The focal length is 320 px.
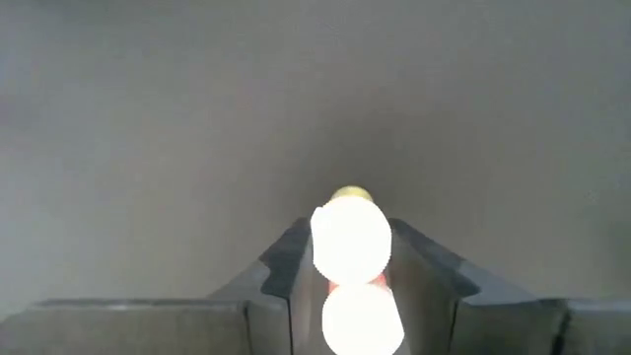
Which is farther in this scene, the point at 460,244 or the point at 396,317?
the point at 460,244

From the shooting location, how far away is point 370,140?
15.8cm

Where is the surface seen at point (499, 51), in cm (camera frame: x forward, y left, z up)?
(15.0, -8.6, 6.1)

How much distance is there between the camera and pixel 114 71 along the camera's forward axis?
0.517 ft

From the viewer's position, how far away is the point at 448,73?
5.98 inches

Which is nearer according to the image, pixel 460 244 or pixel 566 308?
pixel 566 308

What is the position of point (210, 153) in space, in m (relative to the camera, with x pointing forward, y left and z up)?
(0.161, 0.054, 0.014)

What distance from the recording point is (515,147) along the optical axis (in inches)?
6.12

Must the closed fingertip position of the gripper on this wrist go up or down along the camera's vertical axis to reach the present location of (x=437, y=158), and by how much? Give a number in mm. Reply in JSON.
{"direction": "up", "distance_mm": 30}

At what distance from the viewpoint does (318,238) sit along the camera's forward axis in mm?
99

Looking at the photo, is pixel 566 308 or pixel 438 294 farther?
pixel 438 294

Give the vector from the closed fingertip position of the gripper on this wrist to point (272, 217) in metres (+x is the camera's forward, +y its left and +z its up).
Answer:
(0.055, 0.034, 0.000)

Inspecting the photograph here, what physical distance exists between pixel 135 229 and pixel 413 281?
0.494ft

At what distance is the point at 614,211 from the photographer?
158 millimetres

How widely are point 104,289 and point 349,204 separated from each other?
15.6 centimetres

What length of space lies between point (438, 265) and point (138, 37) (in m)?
0.168

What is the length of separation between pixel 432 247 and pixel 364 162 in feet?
0.272

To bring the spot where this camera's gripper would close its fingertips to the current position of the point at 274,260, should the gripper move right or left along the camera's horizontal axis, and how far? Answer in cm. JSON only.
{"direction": "left", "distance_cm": 2.0}

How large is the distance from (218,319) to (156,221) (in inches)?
6.01

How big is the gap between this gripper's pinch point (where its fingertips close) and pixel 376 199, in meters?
0.056

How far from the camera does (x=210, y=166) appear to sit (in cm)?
16.2

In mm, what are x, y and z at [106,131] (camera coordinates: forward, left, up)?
(162, 108, 25)

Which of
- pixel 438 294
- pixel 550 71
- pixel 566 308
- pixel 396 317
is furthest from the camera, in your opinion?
pixel 550 71

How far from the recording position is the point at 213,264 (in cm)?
17.0

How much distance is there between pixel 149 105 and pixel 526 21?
18.6cm

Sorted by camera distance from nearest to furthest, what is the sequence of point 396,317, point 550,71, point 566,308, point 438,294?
point 566,308 → point 438,294 → point 396,317 → point 550,71

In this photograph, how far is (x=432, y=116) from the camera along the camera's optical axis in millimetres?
155
